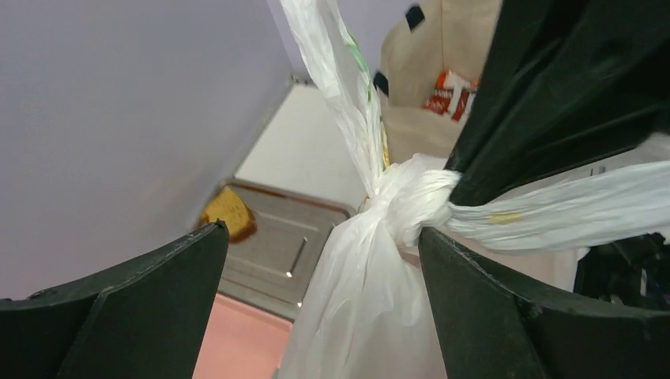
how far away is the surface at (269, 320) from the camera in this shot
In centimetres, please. 59.2
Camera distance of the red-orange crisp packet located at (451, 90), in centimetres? 71.8
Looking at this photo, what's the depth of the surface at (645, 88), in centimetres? 10.9
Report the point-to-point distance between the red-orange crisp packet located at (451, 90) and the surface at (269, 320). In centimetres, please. 58.1
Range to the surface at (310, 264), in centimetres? 65.3
